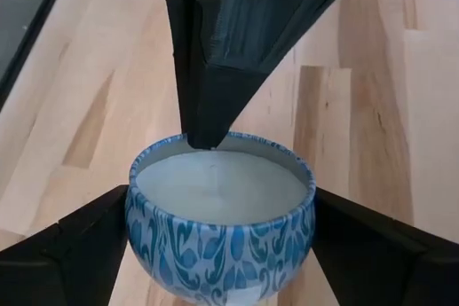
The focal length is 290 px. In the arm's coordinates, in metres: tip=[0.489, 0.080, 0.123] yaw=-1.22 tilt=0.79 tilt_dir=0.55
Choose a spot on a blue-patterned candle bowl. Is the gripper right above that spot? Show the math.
Blue-patterned candle bowl: at (220, 264)
Going straight down, the gripper lands at: (221, 195)
Gap right in the image ≈ 0.002 m
Gap up in the image ≈ -0.025 m
Image right, in the arm's axes = (cos(yaw), sin(yaw)) = (cos(-1.22), sin(-1.22)) = (0.344, -0.939)
Image up, in the arm's axes = (-sin(yaw), cos(yaw)) = (0.939, 0.344)
Move = gap right · image right + gap up · image up = 0.002 · (0.344, -0.939) + (-0.025) · (0.939, 0.344) = (-0.023, -0.010) m
Target = tip + move = (0.489, 0.080) + (-0.023, -0.010) = (0.466, 0.070) m
Length of the move = √((-0.023)² + (-0.010)²) = 0.025 m
Lined up (within 0.02 m)? 0.025 ≥ 0.02, so no
